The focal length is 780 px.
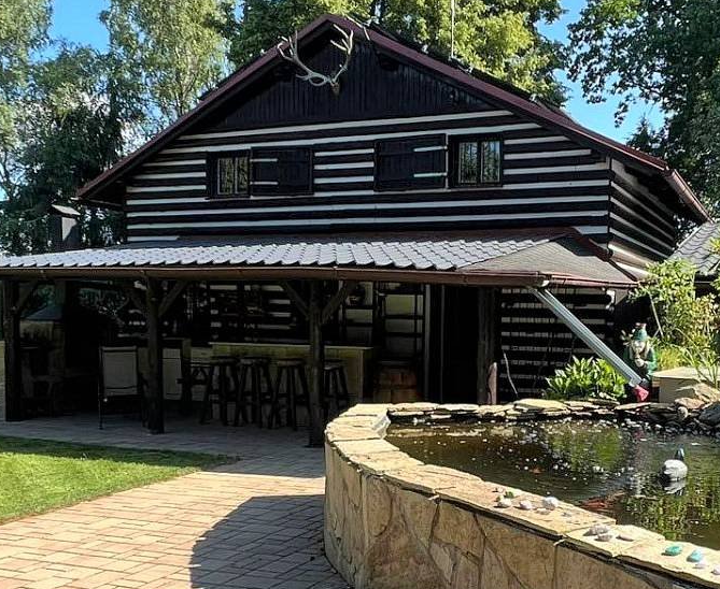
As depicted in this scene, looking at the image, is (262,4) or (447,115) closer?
(447,115)

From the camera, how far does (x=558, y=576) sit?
340cm

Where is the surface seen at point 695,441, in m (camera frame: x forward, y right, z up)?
(6.98, 2.86, -1.23)

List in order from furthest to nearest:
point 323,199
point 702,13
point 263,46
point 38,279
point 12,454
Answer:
point 702,13 > point 263,46 > point 323,199 > point 38,279 > point 12,454

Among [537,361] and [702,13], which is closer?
[537,361]

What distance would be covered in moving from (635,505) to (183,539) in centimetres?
321

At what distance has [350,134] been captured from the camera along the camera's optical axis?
47.6 ft

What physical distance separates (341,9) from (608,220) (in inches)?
473

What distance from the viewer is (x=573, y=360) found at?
11286 millimetres

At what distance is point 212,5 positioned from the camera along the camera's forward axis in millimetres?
28828

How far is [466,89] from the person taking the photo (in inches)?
521

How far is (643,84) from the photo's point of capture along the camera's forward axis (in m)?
29.3

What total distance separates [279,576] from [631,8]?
2858cm

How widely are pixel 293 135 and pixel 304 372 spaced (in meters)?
5.32

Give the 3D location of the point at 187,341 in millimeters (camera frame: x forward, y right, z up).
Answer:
(13411, -2960, -777)

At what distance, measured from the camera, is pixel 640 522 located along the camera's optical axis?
4.46 metres

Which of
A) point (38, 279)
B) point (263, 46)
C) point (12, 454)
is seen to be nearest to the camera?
point (12, 454)

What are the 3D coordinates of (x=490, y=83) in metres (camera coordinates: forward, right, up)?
(13.30, 2.26, 3.69)

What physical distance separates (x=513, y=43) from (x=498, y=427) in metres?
18.2

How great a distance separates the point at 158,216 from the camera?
16.4m

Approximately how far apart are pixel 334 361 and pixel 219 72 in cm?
2093

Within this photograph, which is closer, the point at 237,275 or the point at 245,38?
the point at 237,275

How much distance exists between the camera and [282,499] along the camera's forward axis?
727 centimetres
